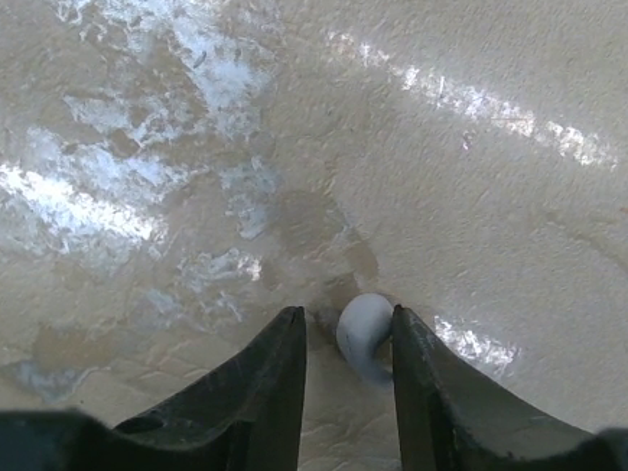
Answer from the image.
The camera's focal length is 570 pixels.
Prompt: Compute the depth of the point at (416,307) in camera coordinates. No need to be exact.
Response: 0.16 m or so.

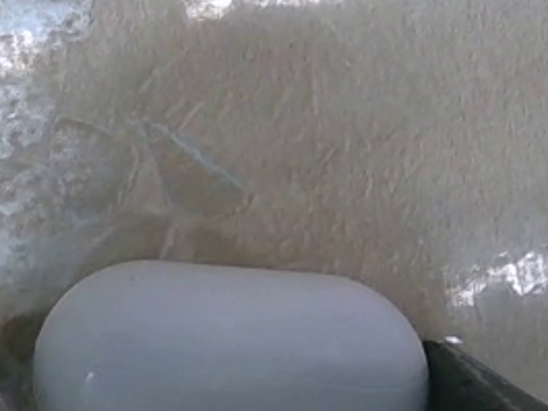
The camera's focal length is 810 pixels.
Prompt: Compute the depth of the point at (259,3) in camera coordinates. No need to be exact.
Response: 0.14 m or so.

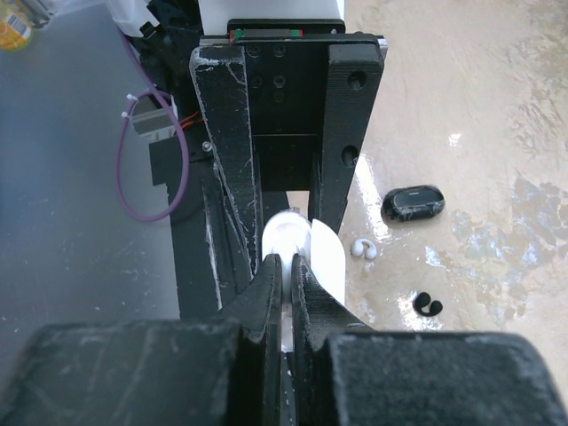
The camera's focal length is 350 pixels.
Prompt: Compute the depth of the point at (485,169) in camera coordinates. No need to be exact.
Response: 0.41 m or so.

